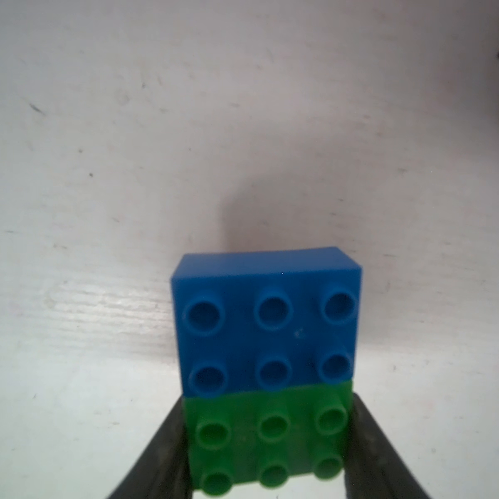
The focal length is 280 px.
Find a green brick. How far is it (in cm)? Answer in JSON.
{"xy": [264, 437], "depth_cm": 6.8}
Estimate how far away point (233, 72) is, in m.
0.076
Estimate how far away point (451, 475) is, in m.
0.145
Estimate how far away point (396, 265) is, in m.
0.103
